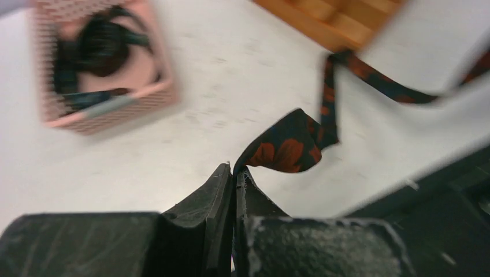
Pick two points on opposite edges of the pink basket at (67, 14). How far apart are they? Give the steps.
Real size ≈ 22.7 cm
Edges: (36, 69), (167, 56)
Apparent size = √((167 − 36)² + (69 − 56)²) = 132 px
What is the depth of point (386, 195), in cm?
39.1
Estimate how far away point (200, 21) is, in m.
0.52
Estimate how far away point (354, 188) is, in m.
0.40
